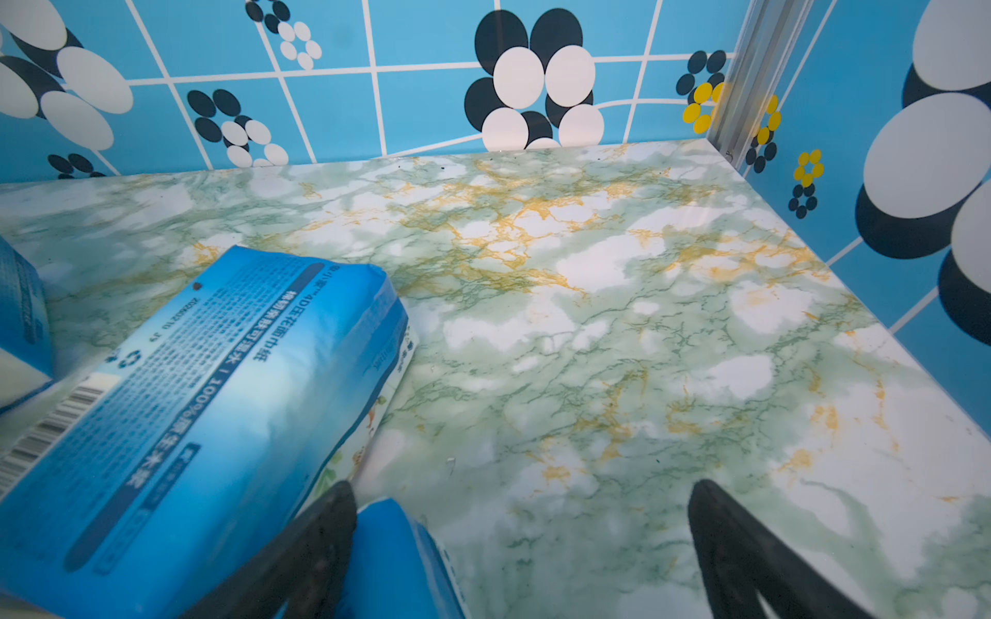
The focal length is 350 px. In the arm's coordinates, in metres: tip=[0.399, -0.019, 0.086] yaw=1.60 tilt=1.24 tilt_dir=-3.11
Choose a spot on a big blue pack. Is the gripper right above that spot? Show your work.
Big blue pack: at (225, 416)
Going straight down, the gripper lands at: (516, 560)
Gap right in the picture ≈ -0.098 m
Gap up in the picture ≈ 0.024 m
Picture right, in the arm's axes = (cos(yaw), sin(yaw)) = (cos(1.60), sin(1.60)) = (-0.029, 1.000)
Picture up, in the arm's axes = (-sin(yaw), cos(yaw)) = (-1.000, -0.029)
Move = gap right · picture right + gap up · picture up = -0.098 · (-0.029, 1.000) + 0.024 · (-1.000, -0.029) = (-0.021, -0.099) m
Target = tip + move = (0.399, -0.019) + (-0.021, -0.099) = (0.378, -0.118) m
Length of the move = √((-0.021)² + (-0.099)²) = 0.101 m
Lined up (within 0.02 m)? 0.101 ≥ 0.02, so no
